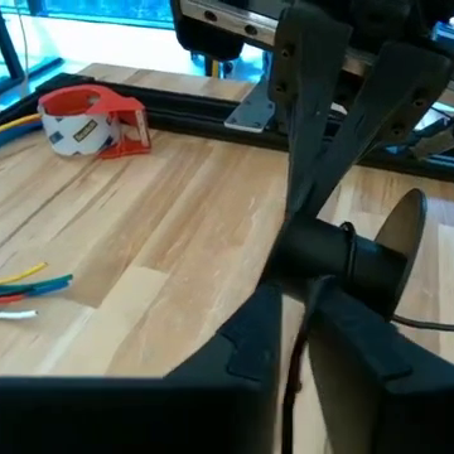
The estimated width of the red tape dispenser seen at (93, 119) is 0.121 m.
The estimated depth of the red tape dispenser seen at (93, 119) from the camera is 0.476 m.
